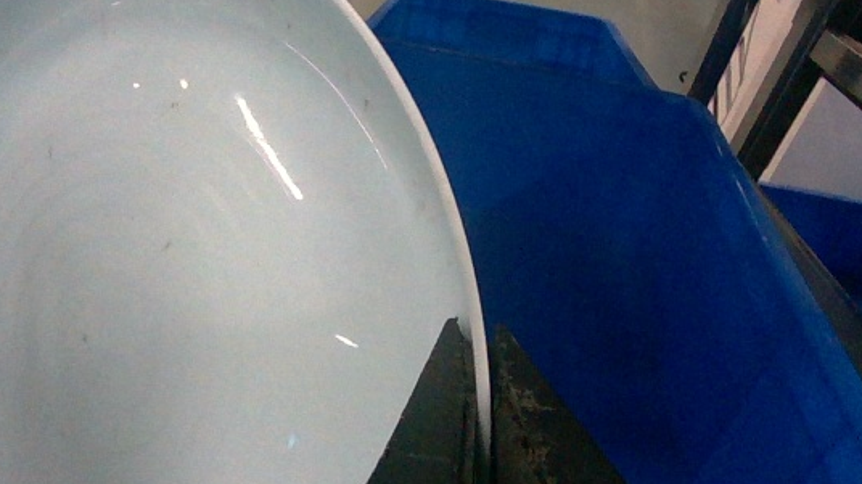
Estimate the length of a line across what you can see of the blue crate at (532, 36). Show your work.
Physical size ≈ 35.3 cm
Opposite edges: (376, 14), (630, 50)
Apparent size = √((630 - 376)² + (50 - 14)²) = 257 px
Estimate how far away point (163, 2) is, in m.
0.13
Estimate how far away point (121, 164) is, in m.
0.13
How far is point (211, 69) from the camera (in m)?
0.13
